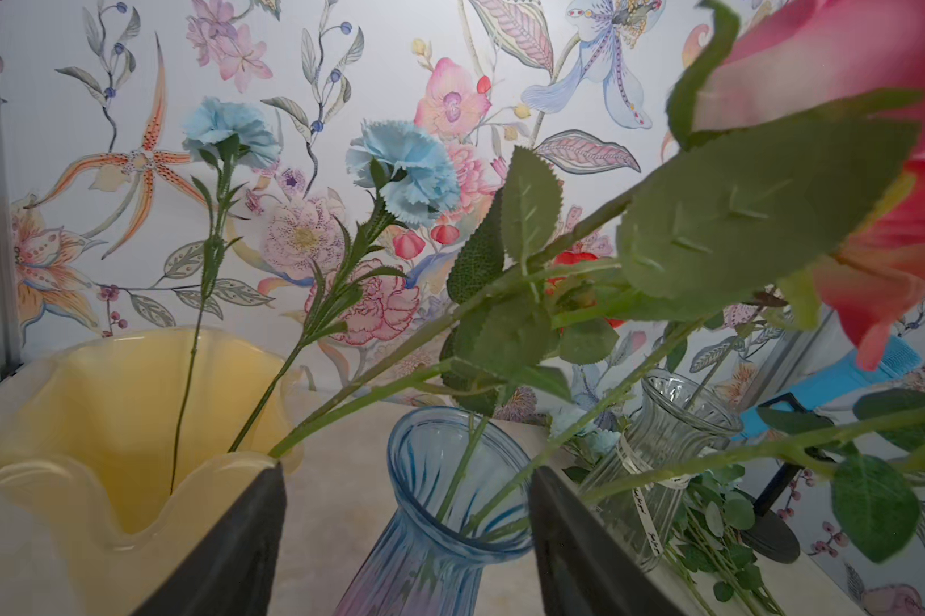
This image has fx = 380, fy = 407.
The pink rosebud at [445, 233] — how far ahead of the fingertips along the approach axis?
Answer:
43.2 cm
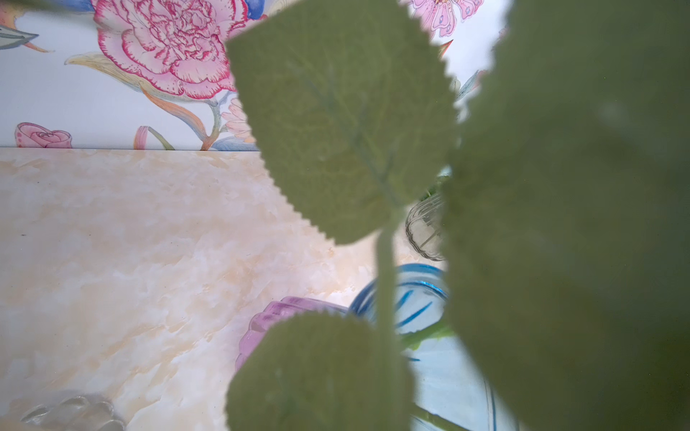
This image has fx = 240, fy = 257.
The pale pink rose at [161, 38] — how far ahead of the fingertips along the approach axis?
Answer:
22.8 cm
